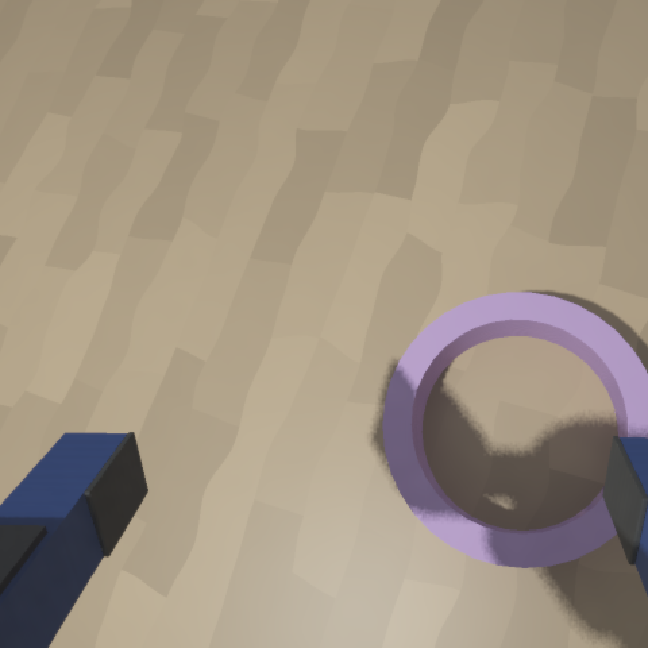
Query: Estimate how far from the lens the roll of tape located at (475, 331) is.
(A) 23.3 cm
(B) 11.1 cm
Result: A
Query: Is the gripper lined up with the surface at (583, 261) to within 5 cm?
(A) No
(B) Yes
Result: A
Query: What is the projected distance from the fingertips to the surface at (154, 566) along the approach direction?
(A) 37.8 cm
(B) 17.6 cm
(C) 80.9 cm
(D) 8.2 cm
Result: D
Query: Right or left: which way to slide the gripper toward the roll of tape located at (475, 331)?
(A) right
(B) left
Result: A
